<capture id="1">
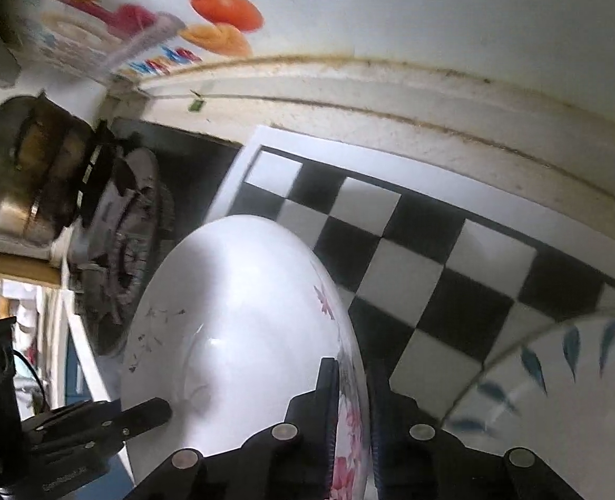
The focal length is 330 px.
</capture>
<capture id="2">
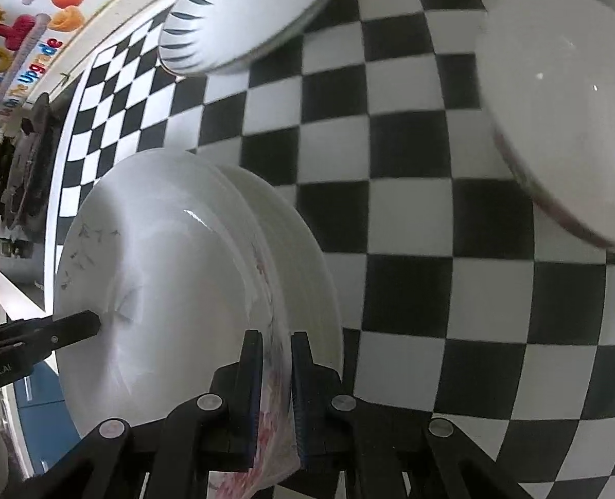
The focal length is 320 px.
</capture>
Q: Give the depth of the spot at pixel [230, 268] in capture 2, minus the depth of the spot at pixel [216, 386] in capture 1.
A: -3.5 centimetres
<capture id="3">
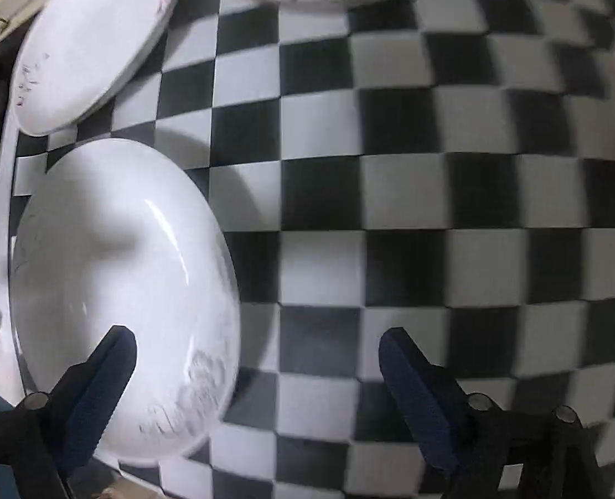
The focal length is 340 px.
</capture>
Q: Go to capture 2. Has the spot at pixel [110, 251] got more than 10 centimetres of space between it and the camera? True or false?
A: true
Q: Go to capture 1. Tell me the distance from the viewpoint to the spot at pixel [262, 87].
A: 28.1 centimetres
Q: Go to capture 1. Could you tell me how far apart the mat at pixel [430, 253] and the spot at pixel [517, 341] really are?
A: 6.9 centimetres
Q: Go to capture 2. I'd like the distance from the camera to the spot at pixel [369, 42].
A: 16.3 centimetres
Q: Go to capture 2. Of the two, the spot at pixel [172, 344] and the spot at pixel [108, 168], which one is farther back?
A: the spot at pixel [108, 168]
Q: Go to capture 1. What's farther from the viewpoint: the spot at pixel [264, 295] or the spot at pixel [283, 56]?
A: the spot at pixel [283, 56]
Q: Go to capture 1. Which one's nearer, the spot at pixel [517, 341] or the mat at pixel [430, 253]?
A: the spot at pixel [517, 341]
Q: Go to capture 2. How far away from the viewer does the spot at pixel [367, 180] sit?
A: 16.0 centimetres
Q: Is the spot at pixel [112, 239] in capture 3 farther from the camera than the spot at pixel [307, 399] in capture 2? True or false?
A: true
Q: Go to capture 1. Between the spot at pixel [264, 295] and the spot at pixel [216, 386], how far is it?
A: 7.7 centimetres
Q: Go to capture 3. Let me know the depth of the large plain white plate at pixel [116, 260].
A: 20.7 centimetres
